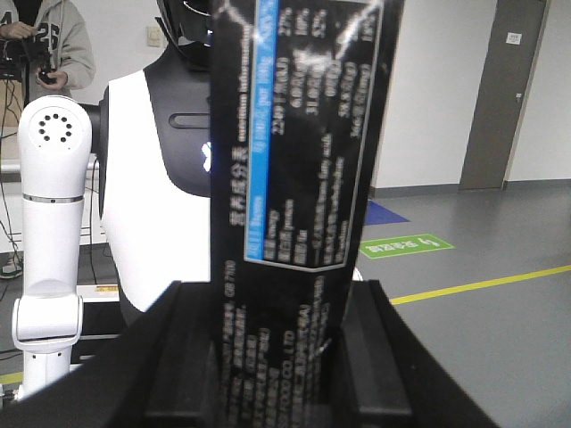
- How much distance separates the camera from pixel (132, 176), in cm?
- 62.2 cm
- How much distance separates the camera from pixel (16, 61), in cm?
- 205.8 cm
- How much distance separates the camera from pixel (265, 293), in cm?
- 8.4 cm
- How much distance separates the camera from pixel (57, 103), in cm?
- 61.2 cm
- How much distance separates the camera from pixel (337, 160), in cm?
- 7.5 cm
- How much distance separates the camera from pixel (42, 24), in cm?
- 217.3 cm
